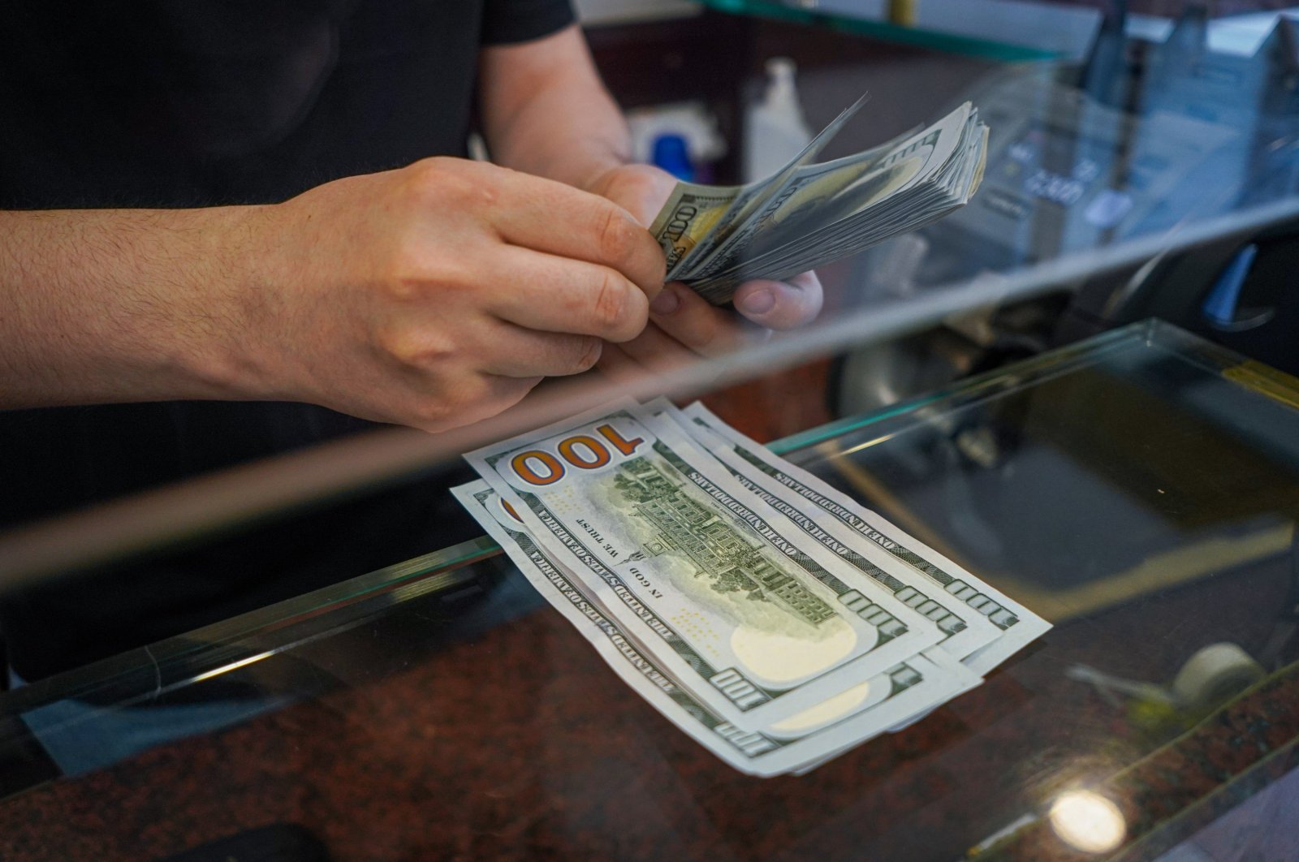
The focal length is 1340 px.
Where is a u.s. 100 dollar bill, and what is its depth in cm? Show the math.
Pixel: (694, 710)
Edge pixels: (452, 492), (877, 734)
Size in the image = √((877 − 452)² + (734 − 492)²) = 489 px
Actual size ≈ 13.0 cm
Distance from the camera = focal length × actual size ÷ size in the image = 1340 × 13.0 ÷ 489 = 35.6 cm
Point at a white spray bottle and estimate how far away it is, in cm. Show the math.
Pixel: (774, 123)
Edge pixels: (761, 178), (787, 58)
Size in the image = √((787 − 761)² + (178 − 58)²) = 123 px
Actual size ≈ 10.5 cm
Distance from the camera = focal length × actual size ÷ size in the image = 1340 × 10.5 ÷ 123 = 114.4 cm
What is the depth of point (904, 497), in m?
0.440
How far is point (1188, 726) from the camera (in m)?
0.351
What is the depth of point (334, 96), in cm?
53.8
